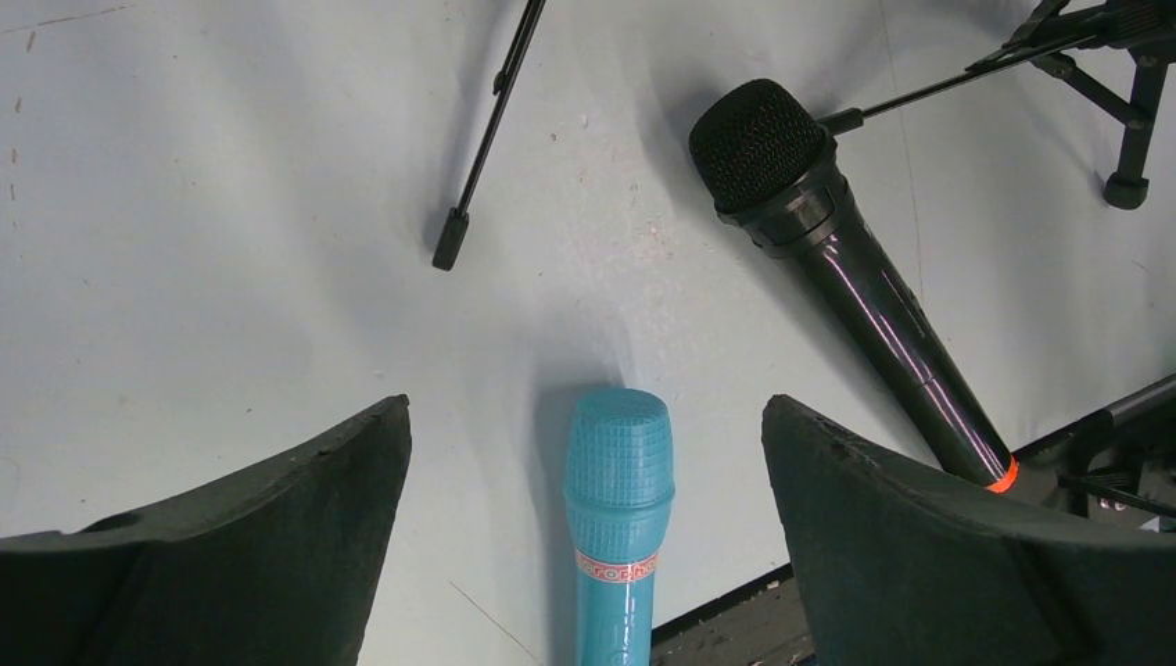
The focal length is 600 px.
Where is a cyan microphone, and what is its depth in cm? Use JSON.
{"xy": [619, 515], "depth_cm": 22.4}
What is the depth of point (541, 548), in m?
0.27
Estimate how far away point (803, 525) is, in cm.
12.0
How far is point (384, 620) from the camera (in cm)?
25.3
